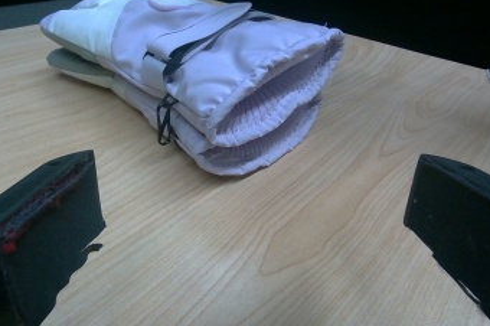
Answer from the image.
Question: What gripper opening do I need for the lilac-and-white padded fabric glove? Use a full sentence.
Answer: Measured across, the lilac-and-white padded fabric glove comes to 99 mm.

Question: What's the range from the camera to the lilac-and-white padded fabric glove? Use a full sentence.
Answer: The camera sees the lilac-and-white padded fabric glove at a depth of 160 mm.

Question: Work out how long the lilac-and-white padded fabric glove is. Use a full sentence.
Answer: Along its longest axis, the lilac-and-white padded fabric glove measures 235 mm.

